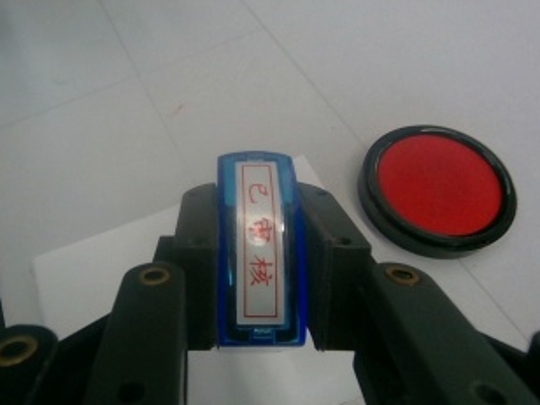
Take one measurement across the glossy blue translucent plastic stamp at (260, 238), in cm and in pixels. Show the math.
Real size ≈ 4.5 cm
Edges: (260, 153), (262, 344)
Size in the image = √((262 − 260)² + (344 − 153)²) = 191 px
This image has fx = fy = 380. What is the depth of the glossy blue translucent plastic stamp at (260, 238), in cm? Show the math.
Depth = focal length × real size / size in the image = 380 × 4.5 / 191 = 9.0 cm
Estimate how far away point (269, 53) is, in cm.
24.7
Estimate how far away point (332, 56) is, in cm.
24.3
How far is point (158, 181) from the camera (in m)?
0.206
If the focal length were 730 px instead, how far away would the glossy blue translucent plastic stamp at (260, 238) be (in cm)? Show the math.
Depth = focal length × real size / size in the image = 730 × 4.5 / 191 = 17.2 cm
